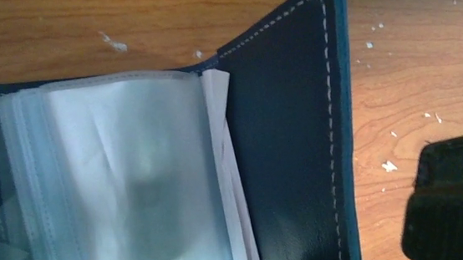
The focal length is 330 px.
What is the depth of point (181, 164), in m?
0.12
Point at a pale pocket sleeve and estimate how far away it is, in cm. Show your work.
Position in the image: (144, 191)
Endpoints: (27, 234), (221, 194)
Apparent size = √((221 − 27)² + (234 − 194)²) = 198 px
Actual size ≈ 6.7 cm
Distance = focal length × actual size / apparent size = 330 × 6.7 / 198 = 11.2 cm
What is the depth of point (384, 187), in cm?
19.4
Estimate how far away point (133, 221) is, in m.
0.11
